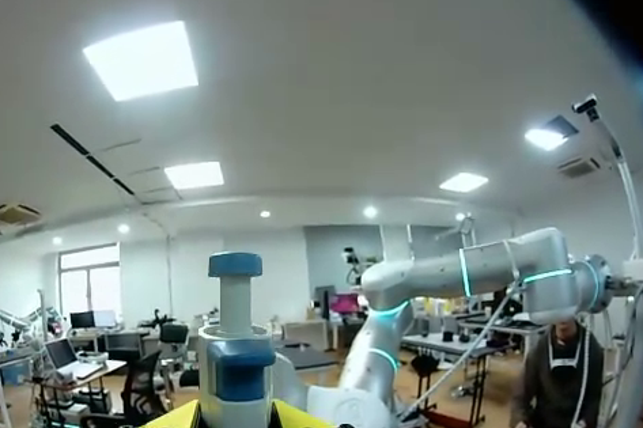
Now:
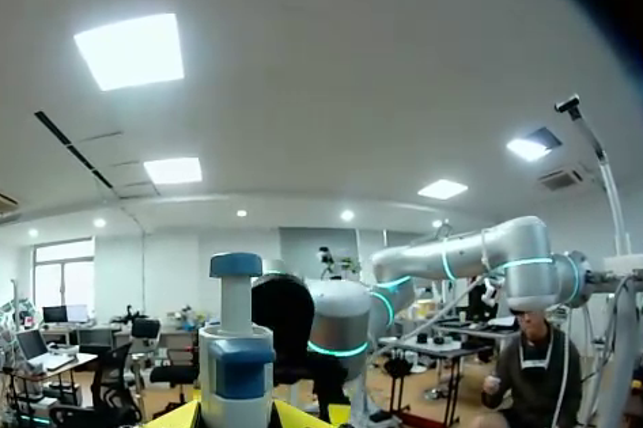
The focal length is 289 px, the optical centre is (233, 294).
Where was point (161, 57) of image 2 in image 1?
[172, 65]
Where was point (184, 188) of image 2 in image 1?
[206, 191]
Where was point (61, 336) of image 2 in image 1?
[89, 341]
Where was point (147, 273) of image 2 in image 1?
[173, 277]
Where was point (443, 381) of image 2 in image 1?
[469, 377]
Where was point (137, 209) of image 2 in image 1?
[160, 214]
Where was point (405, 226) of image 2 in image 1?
[429, 220]
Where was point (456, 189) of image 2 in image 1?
[476, 182]
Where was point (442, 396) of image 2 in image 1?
[468, 393]
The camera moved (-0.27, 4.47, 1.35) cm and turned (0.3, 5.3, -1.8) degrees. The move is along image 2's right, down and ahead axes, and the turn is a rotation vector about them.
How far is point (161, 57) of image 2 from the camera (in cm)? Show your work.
In image 1: (172, 65)
Lens distortion: too large to triangulate
Depth ≈ 123.2 cm
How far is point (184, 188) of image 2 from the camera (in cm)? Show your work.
In image 1: (206, 191)
Lens distortion: too large to triangulate
Depth ≈ 360.3 cm
